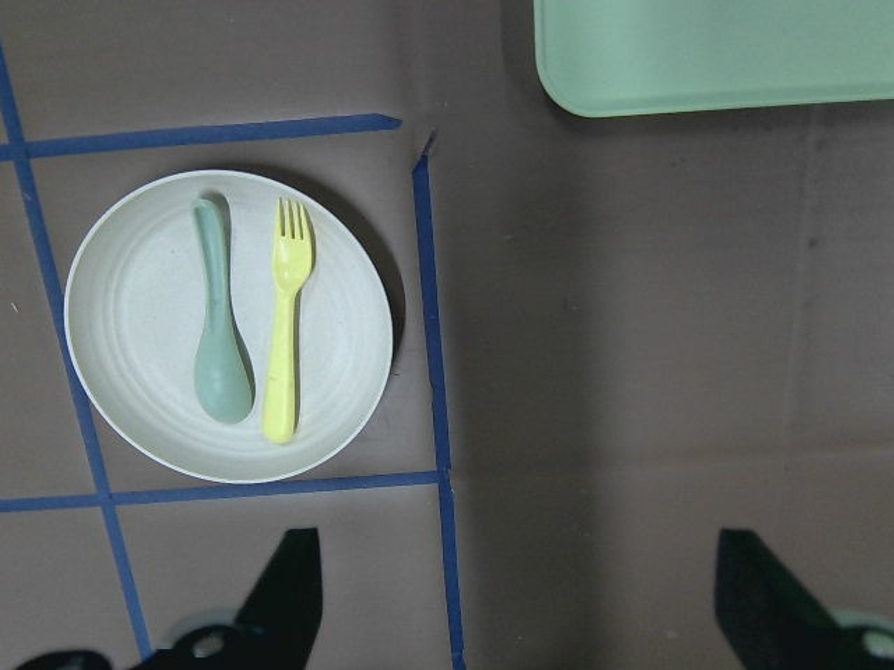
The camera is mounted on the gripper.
Do you know how wide the plate at x=134, y=289 is in mm?

About 201 mm.

Distance of the fork at x=294, y=236 from the lens in mm?

About 397 mm.

Looking at this photo, what's the depth of the plate at x=134, y=289 in mm?

About 415 mm.

